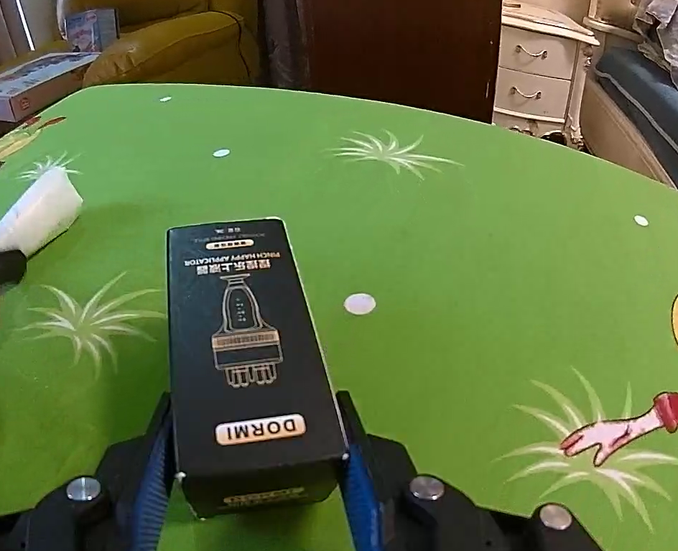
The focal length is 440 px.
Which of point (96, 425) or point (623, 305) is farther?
point (623, 305)

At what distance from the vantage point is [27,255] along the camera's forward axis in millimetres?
202

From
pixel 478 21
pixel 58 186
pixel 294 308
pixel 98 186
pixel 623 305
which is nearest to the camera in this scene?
pixel 294 308

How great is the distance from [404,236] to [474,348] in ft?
0.228

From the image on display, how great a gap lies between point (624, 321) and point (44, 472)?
246mm

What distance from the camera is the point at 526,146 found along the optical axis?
0.281 metres

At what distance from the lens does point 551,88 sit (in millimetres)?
1254

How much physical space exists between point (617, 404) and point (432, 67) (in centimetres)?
53.2

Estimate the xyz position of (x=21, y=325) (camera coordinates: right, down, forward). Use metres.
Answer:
(-0.151, 0.023, 0.172)

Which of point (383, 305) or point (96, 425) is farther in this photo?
point (383, 305)

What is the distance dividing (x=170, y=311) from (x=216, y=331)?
0.048 feet

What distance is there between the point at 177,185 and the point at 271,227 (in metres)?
0.141

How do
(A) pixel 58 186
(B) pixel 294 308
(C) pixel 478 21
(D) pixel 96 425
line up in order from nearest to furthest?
(B) pixel 294 308
(D) pixel 96 425
(A) pixel 58 186
(C) pixel 478 21

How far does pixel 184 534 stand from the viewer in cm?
11.2

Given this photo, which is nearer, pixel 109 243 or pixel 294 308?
pixel 294 308

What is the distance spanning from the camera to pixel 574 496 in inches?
4.67

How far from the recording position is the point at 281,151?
0.277 metres

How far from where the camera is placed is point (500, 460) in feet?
0.428

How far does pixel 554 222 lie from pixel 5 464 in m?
0.281

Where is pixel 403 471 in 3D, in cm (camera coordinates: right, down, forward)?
(1.5, 4.0, 8.5)

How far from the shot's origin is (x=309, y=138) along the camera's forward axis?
0.288 meters

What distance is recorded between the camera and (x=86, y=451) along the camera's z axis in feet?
0.425

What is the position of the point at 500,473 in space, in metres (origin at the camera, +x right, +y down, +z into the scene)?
(0.055, 0.062, 0.128)
